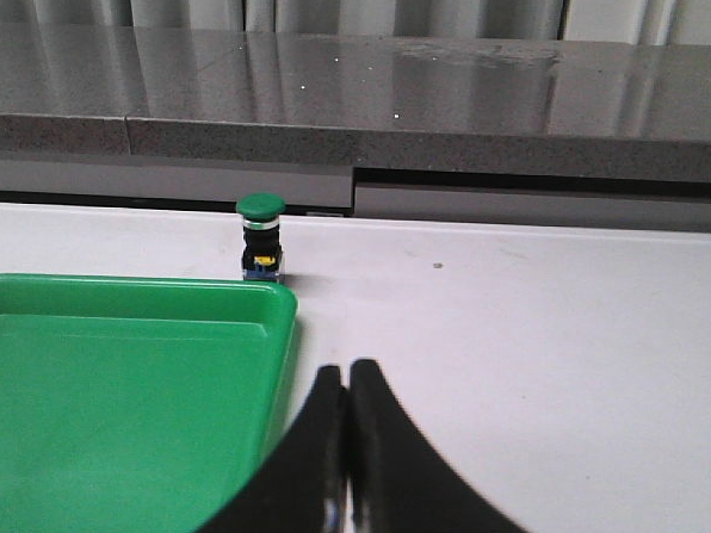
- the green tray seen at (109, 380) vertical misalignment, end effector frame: 14.6 cm down
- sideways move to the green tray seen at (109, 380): 15.7 cm to the left
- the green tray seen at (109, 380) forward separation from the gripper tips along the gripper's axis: 23.1 cm
